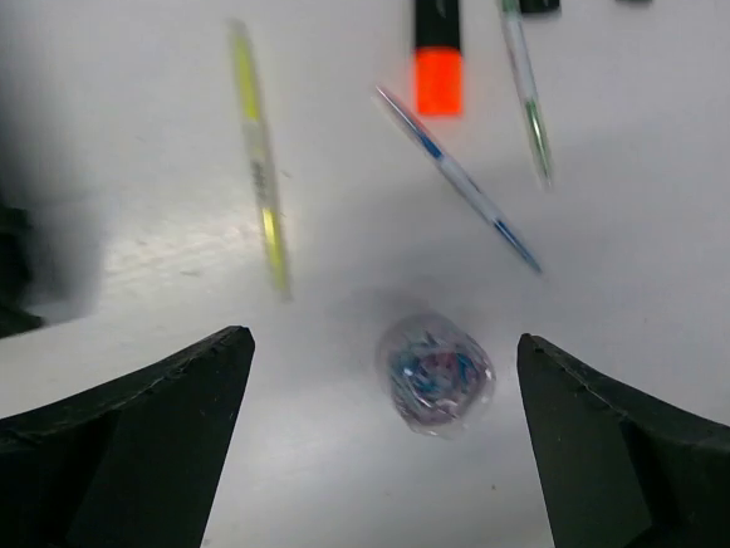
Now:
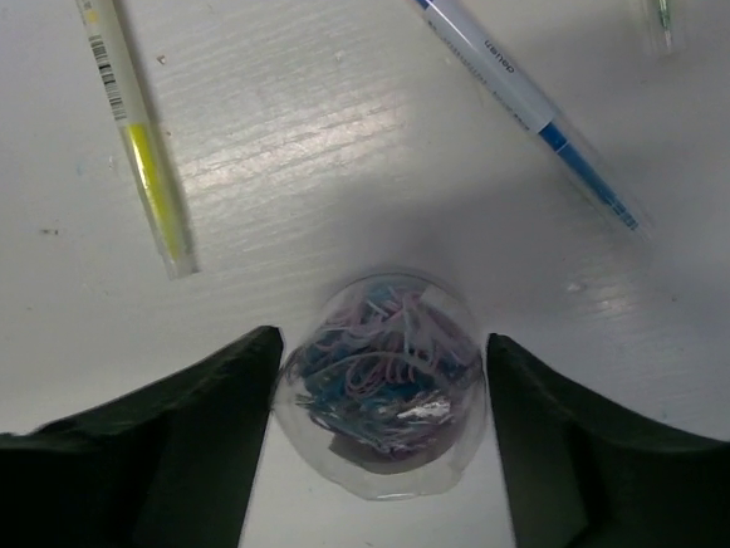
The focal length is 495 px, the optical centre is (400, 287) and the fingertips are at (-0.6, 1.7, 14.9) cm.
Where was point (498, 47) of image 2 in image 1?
[473, 180]
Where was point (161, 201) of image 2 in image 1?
[277, 254]
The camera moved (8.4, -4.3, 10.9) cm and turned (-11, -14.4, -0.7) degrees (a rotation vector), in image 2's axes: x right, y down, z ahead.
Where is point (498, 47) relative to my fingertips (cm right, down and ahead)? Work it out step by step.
In image 1: (473, 180)
Lens distortion: small
With the camera's turn undone = (473, 180) rotated by (11, 14.4, 0.7) degrees = (620, 63)
Shift in x = 620 - 498 = 122 px
Pixels from centre = 620 - 400 = 220 px
Depth = (focal length · move right - pixels from centre · move ahead) / shift = (495 · 8.4 - 220 · 10.9) / 122 = (4158 - 2398) / 122 = 1760 / 122 = 14.4 cm
Right of the camera = (x - centre x) · depth / focal length = (498 - 400) · 14.4 / 495 = 2.9 cm
Down from the camera = (y - centre y) · depth / focal length = (47 - 287) · 14.4 / 495 = -7.0 cm
Offset = (right, down, depth) - fingertips = (2.9, -7.0, 14.4) - (-0.6, 1.7, 14.9) = (3.5, -8.7, -0.5) cm
Would the fingertips close on that exact spot? no
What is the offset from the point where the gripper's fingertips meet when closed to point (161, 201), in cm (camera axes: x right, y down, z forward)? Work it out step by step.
In image 1: (277, 254)
Lens distortion: small
With the camera's turn undone = (277, 254) rotated by (11, 14.4, 0.7) degrees = (403, 157)
Shift in x = 403 - 161 = 242 px
Pixels from centre = 403 - 400 = 3 px
Depth = (focal length · move right - pixels from centre · move ahead) / shift = (495 · 8.4 - 3 · 10.9) / 242 = (4158 - 32.7) / 242 = 4125.3 / 242 = 17.0 cm
Right of the camera = (x - centre x) · depth / focal length = (161 - 400) · 17.0 / 495 = -8.2 cm
Down from the camera = (y - centre y) · depth / focal length = (201 - 287) · 17.0 / 495 = -3.0 cm
Offset = (right, down, depth) - fingertips = (-8.2, -3.0, 17.0) - (-0.6, 1.7, 14.9) = (-7.6, -4.7, 2.1) cm
Would the fingertips close on that exact spot? no
